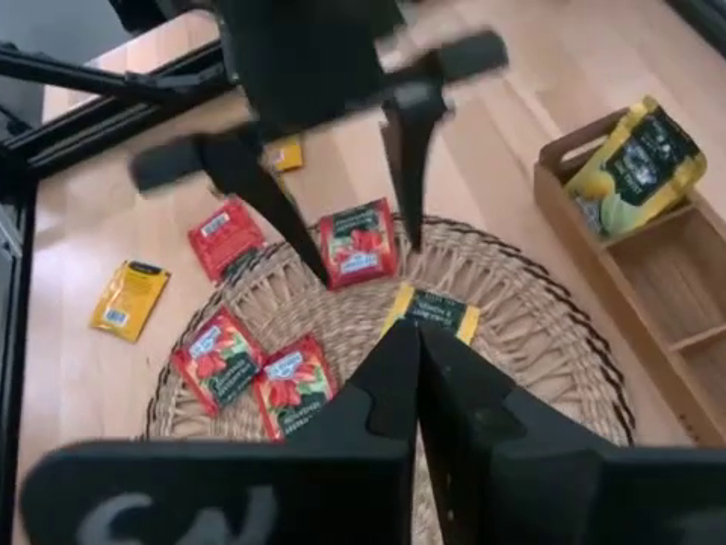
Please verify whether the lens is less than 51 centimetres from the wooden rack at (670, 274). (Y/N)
Y

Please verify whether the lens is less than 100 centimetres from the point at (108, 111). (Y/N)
Y

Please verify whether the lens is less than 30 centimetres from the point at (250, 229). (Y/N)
N

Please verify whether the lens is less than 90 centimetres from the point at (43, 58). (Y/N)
Y

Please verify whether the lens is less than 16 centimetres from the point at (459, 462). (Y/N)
Y

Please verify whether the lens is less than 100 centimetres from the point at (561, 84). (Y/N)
Y

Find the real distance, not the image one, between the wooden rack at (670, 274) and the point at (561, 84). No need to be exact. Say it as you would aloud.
Twenty-one centimetres

